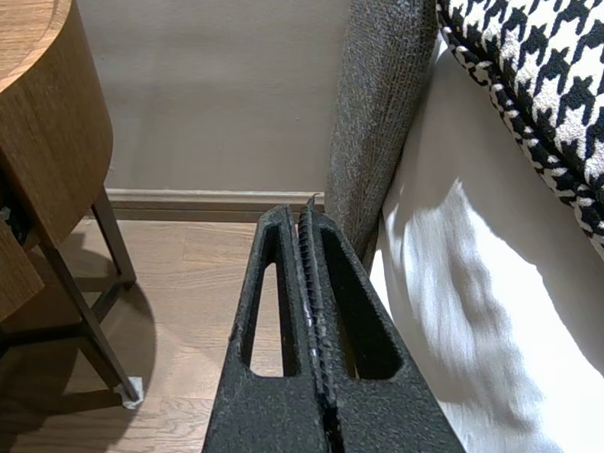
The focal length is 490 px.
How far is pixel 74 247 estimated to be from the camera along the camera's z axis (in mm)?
1099

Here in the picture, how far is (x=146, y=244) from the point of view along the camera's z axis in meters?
1.202

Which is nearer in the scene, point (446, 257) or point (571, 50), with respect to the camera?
point (571, 50)

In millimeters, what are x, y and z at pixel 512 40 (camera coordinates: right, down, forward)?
(138, -124, 344)

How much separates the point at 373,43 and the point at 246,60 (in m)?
0.397

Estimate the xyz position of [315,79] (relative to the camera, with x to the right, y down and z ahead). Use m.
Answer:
(0.021, -0.281, 0.944)

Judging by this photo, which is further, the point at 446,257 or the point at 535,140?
the point at 446,257

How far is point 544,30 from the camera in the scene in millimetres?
324

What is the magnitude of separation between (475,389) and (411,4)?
339mm

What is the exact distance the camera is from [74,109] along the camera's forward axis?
427mm

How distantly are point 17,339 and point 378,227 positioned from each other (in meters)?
0.732

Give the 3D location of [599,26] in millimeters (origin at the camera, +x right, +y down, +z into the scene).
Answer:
(163, -111, 291)

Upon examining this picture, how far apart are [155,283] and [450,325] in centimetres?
82.8

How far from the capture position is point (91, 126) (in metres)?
0.460

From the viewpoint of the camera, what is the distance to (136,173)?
1107mm

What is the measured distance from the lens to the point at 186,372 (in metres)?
0.981

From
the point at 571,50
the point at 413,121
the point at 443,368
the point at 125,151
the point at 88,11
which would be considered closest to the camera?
the point at 571,50

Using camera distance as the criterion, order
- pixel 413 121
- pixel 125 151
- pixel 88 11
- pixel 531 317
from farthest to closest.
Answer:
pixel 125 151, pixel 88 11, pixel 413 121, pixel 531 317

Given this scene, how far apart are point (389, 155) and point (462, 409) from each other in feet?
1.009

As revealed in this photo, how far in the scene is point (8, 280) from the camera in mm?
396

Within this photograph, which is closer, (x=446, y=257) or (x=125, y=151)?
(x=446, y=257)

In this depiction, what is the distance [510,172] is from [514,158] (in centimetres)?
1.2

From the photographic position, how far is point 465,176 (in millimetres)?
462
